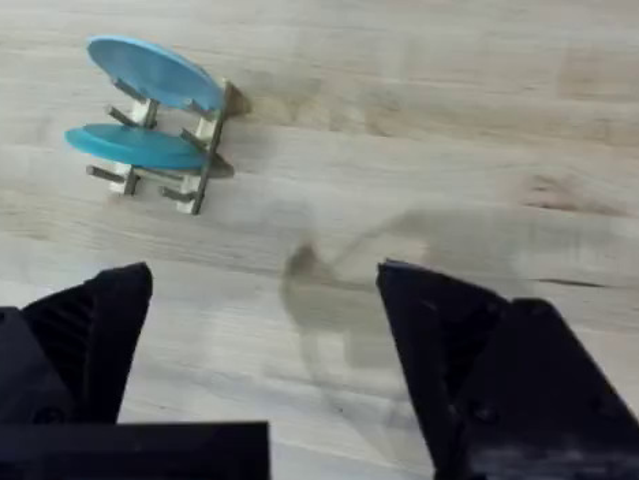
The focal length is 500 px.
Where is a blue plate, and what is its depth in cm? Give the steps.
Position in the image: (163, 75)
Endpoints: (89, 43), (222, 102)
Apparent size = √((222 - 89)² + (102 - 43)²) = 145 px
Real size ≈ 10.9 cm
Depth = focal length × real size / apparent size = 500 × 10.9 / 145 = 37.6 cm
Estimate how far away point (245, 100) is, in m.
0.459
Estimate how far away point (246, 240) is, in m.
0.457
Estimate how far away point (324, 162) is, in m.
0.444
